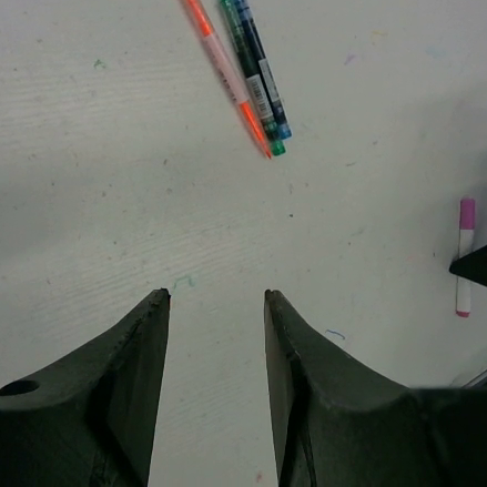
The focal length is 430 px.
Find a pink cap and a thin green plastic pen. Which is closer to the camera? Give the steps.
Pink cap: pixel (467, 212), depth ≈ 43.5 cm
Thin green plastic pen: pixel (251, 70), depth ≈ 29.5 cm
Depths: 29.5 < 43.5
Answer: thin green plastic pen
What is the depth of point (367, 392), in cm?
6.6
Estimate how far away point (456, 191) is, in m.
0.430
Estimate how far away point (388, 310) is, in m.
0.400
